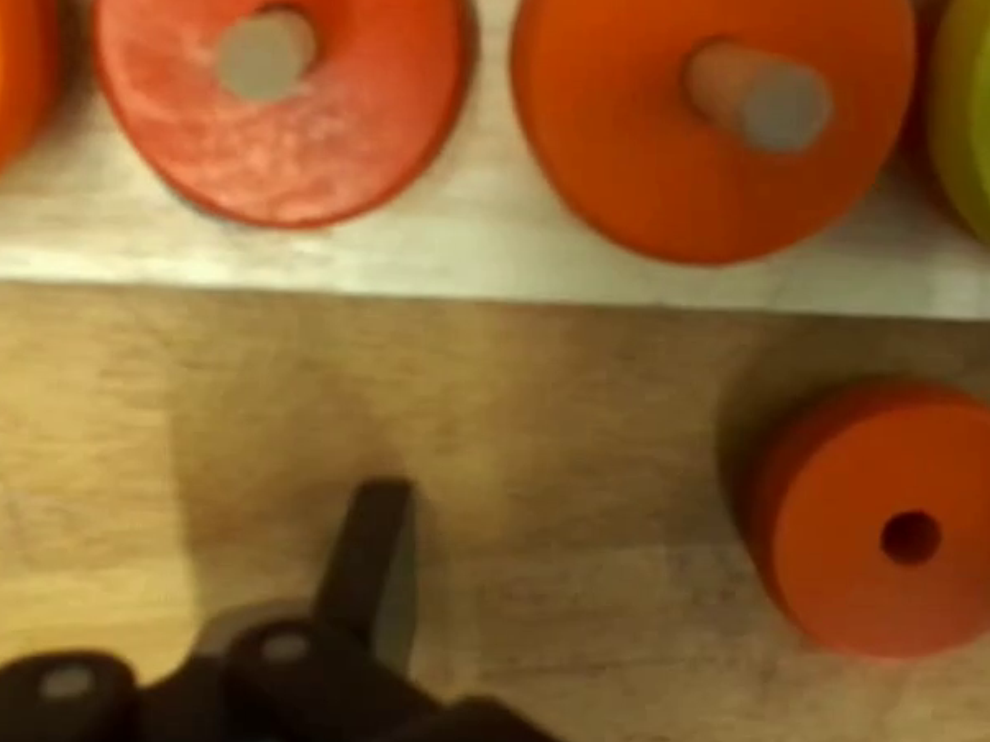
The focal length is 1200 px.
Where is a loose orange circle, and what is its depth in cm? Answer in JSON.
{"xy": [852, 521], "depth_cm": 14.8}
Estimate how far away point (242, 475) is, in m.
0.15
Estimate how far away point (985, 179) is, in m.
0.11
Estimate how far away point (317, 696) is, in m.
0.11
